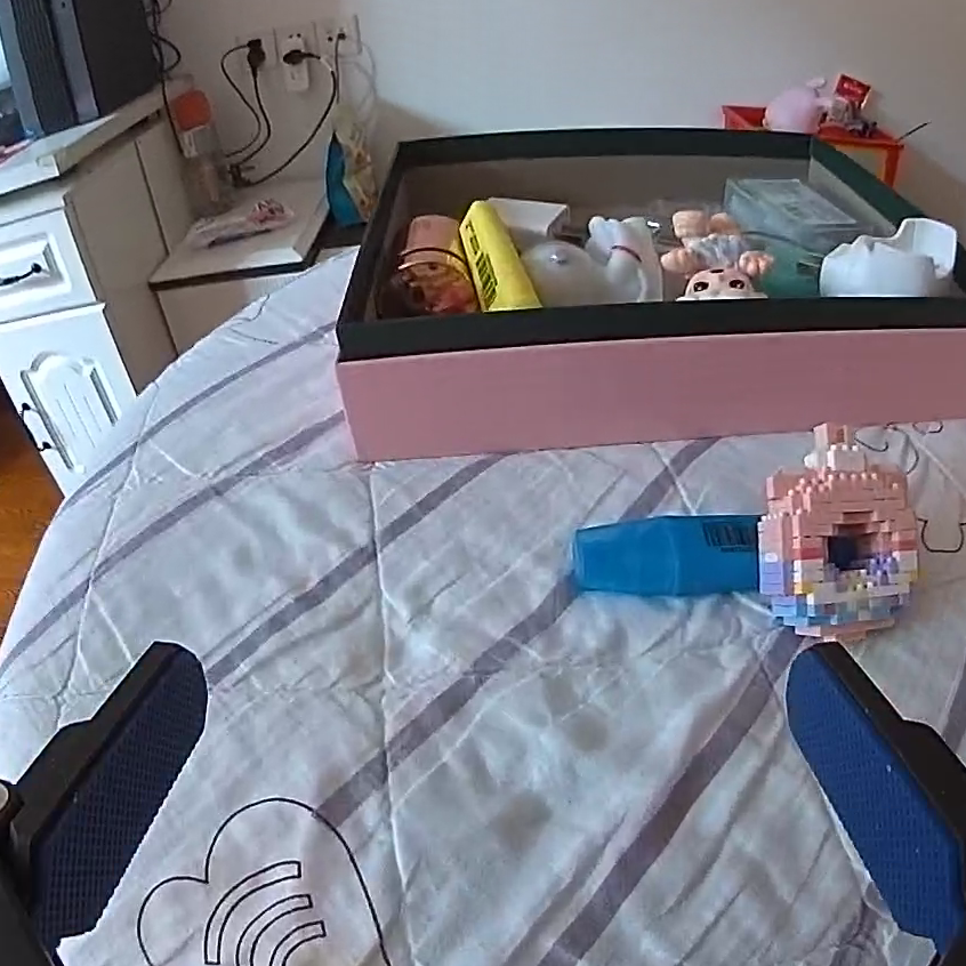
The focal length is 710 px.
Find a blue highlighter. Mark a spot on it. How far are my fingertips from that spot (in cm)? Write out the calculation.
Where the fingertips would meet: pixel (489, 628), depth ≈ 13.1 cm
Blue highlighter: pixel (662, 557), depth ≈ 20.4 cm
Ahead = object depth − fingertip depth = 20.4 − 13.1 = 7.3 cm
Right of the fingertips ≈ 5.2 cm
Down from the fingertips ≈ -0.1 cm
Distance = √(ahead² + right² + down²) = √(7.3² + 5.2² + (-0.1)²) = 9.0 cm
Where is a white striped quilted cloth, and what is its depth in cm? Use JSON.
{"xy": [508, 780], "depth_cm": 16.5}
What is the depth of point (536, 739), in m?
0.174
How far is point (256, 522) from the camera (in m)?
0.243
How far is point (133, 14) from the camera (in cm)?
102.3
